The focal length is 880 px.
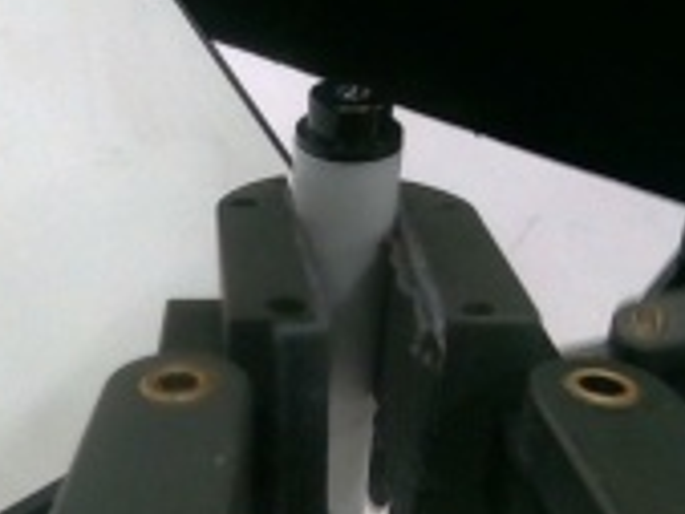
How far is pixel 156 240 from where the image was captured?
236 mm

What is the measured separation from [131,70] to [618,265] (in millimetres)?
244

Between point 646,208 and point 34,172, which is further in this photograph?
point 646,208

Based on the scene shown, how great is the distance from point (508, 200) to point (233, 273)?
0.36m

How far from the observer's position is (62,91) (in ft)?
0.76

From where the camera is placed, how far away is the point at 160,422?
2.80 inches

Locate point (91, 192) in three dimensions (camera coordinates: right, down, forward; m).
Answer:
(-0.065, -0.017, 0.227)

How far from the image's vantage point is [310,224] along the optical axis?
0.350ft

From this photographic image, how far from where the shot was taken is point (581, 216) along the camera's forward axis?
17.16 inches

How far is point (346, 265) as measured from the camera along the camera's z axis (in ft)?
0.35

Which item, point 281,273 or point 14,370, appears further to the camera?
point 14,370

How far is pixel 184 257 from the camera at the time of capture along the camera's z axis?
0.24 m

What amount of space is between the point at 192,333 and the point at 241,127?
0.19 meters

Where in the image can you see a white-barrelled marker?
(342, 317)

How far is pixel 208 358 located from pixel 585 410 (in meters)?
0.03

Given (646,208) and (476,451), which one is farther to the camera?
(646,208)

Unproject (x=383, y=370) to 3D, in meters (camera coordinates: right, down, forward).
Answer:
(0.005, 0.015, 0.113)

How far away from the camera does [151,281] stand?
23.0 centimetres
